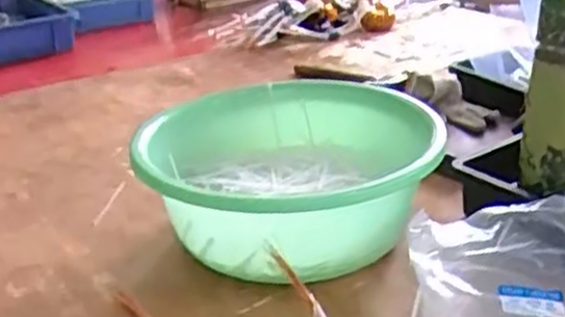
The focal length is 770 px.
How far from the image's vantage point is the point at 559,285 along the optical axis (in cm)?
62.7

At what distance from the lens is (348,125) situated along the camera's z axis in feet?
2.879

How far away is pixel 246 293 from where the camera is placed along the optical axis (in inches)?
28.51

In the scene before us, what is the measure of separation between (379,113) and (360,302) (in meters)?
0.246

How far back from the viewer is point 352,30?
5.198 feet

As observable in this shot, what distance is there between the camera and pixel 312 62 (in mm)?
1416

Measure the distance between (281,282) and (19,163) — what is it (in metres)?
0.458

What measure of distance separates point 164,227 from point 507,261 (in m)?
0.370

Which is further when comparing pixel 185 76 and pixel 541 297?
pixel 185 76

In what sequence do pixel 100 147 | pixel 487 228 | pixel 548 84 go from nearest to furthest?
pixel 487 228 < pixel 548 84 < pixel 100 147

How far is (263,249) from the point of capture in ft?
2.281

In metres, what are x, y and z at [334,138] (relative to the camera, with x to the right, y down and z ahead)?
(0.060, -0.023, 0.883)

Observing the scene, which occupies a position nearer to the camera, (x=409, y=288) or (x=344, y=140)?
(x=409, y=288)

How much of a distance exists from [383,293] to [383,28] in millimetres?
928

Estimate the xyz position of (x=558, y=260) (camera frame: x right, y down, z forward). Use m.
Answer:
(0.233, 0.086, 0.637)

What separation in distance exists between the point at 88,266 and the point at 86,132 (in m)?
0.370

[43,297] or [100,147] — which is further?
[100,147]

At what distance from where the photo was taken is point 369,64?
1425mm

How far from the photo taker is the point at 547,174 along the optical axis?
76.3cm

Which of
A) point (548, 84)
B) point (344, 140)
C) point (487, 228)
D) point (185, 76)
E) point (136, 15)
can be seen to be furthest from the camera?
point (136, 15)

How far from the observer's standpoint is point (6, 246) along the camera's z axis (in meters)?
0.849

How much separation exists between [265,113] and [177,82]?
1.446 feet

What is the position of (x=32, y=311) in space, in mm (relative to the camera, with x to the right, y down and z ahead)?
(-228, 140, 718)
